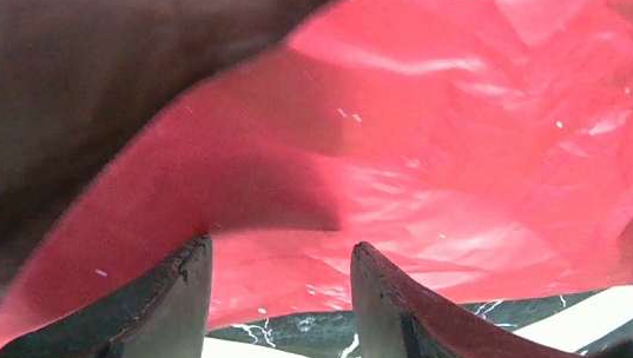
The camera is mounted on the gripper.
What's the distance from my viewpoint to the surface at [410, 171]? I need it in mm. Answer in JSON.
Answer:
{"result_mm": 151}
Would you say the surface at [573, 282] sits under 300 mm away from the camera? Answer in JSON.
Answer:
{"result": true}
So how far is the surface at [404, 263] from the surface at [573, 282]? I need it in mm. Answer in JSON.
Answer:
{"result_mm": 81}
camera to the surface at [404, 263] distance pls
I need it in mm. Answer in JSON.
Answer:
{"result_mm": 176}
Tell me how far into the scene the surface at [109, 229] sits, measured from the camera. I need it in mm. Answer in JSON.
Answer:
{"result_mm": 134}
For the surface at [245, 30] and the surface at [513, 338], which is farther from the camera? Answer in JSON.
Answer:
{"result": "surface at [245, 30]"}
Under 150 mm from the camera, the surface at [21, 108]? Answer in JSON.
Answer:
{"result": true}
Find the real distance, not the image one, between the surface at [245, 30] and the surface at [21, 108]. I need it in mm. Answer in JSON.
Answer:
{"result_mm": 57}
